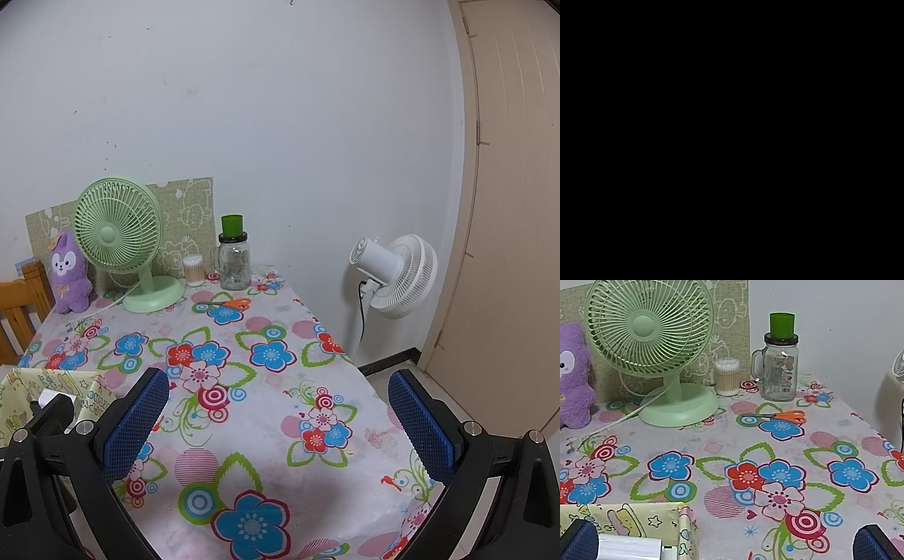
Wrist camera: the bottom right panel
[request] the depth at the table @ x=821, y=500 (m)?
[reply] 0.407 m
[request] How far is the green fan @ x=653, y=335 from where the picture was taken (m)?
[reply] 0.459 m
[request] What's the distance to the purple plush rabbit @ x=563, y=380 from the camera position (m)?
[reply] 0.557 m
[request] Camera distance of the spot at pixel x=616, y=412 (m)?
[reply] 0.651 m
